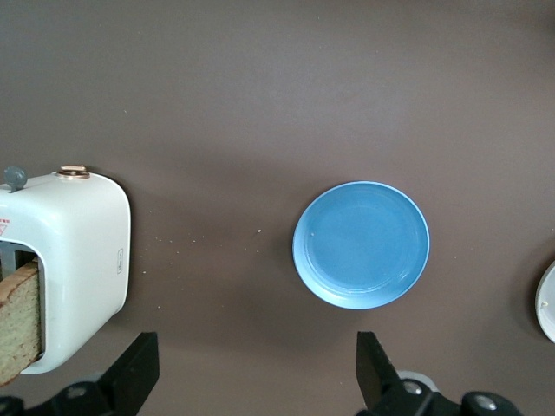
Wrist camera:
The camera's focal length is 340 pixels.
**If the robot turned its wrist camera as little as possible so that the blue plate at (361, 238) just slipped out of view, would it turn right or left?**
left

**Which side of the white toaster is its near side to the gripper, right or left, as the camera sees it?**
right

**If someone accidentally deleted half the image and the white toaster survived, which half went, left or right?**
right

